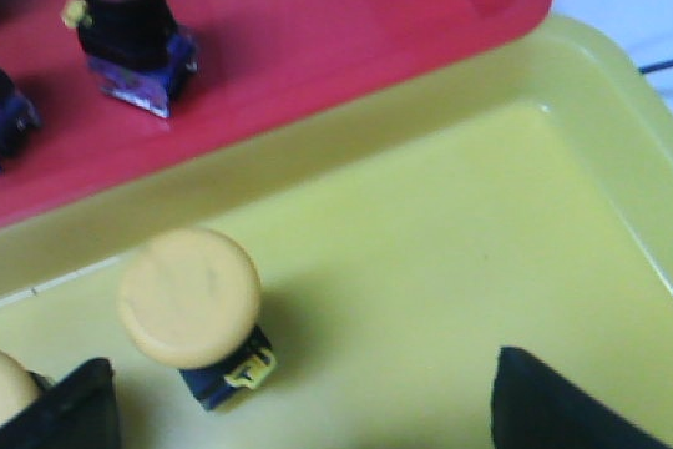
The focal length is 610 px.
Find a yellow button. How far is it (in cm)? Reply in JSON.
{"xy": [190, 289], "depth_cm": 16.3}
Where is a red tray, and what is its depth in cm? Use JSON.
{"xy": [303, 29], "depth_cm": 29.0}
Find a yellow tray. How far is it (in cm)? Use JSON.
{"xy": [506, 197], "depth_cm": 25.7}
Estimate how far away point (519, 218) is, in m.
0.253
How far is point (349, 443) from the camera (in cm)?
21.8
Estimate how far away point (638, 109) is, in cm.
24.4
